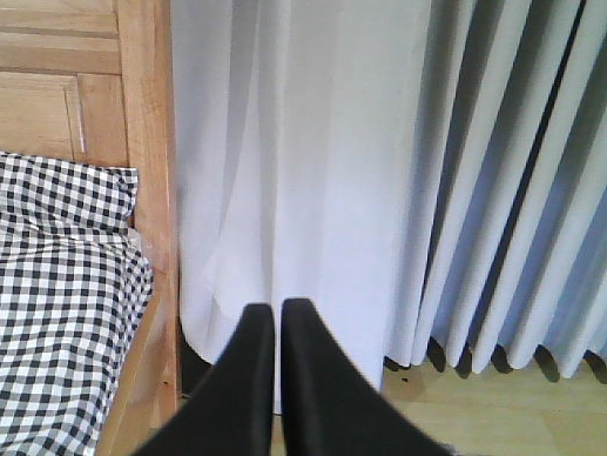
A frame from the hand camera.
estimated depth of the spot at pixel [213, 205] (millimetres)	1033
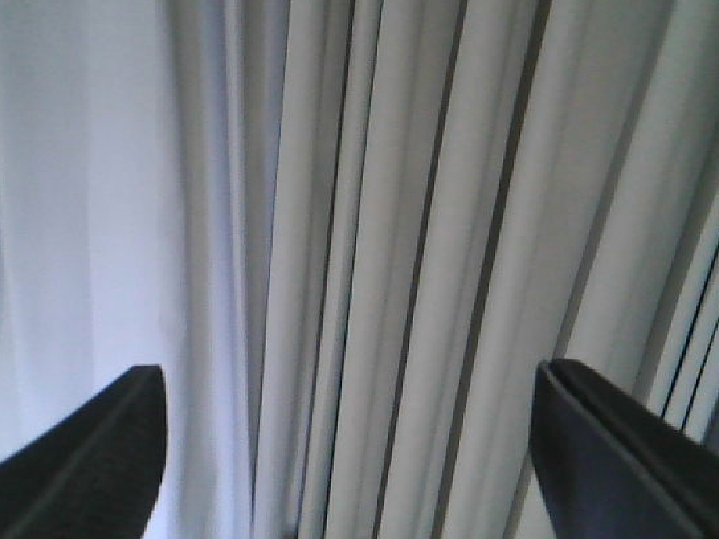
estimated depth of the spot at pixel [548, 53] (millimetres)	898
